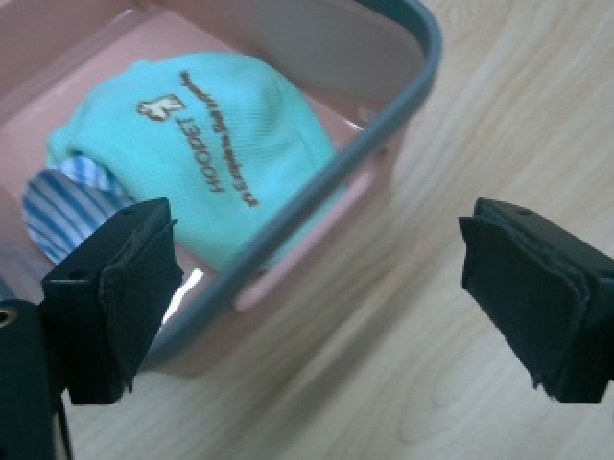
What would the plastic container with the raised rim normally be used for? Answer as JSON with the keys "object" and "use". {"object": "plastic container", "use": "storing and holding items"}
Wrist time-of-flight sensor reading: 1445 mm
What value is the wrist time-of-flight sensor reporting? 1445 mm
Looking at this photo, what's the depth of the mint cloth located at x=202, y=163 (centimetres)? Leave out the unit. 21.0
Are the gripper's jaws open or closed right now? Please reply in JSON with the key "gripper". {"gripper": "open"}
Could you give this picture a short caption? Fabric items in a plastic bin
